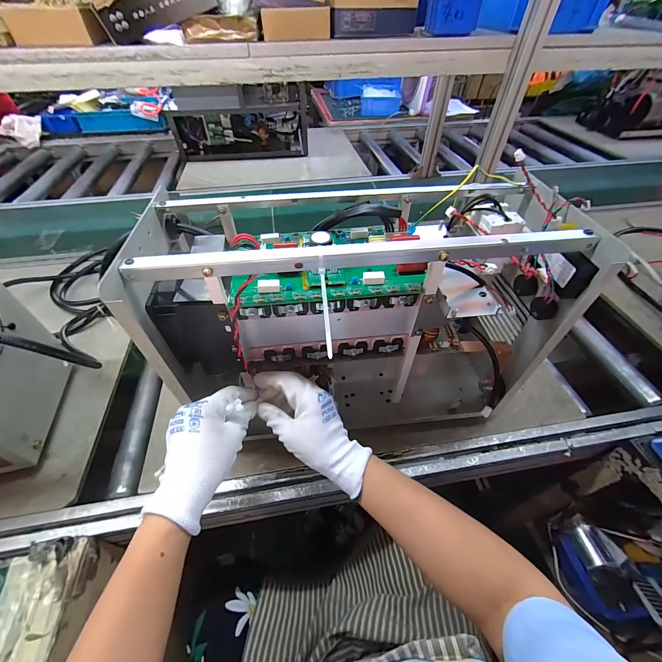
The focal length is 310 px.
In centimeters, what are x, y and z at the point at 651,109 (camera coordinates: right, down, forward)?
(155.2, -107.3, 148.2)

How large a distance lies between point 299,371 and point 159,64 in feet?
2.128

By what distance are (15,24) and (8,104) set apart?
5.740 ft

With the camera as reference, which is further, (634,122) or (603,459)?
(634,122)

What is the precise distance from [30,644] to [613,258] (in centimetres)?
70.1

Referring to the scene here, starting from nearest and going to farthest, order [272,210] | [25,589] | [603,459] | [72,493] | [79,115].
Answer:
[25,589] → [72,493] → [603,459] → [272,210] → [79,115]

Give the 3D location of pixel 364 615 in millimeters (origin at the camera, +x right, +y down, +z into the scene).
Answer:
(51, 426, 458)

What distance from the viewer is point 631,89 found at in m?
1.540

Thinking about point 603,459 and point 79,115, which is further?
point 79,115

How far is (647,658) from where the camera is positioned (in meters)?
0.593

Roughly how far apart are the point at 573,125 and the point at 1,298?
2.507m

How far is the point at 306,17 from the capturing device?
0.591m

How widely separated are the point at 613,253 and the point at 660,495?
40.4 centimetres

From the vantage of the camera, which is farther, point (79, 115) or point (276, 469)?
point (79, 115)

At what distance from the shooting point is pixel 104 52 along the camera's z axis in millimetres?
569

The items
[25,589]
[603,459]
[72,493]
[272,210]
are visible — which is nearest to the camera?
[25,589]

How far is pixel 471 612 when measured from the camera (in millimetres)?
285

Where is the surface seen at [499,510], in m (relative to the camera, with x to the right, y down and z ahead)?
(0.557, 0.592, 1.012)

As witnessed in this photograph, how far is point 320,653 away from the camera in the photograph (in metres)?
0.430

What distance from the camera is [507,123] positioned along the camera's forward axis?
2.393ft

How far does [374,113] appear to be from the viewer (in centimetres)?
164.3

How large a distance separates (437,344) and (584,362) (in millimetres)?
476

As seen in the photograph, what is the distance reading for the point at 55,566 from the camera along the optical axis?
35.9 cm
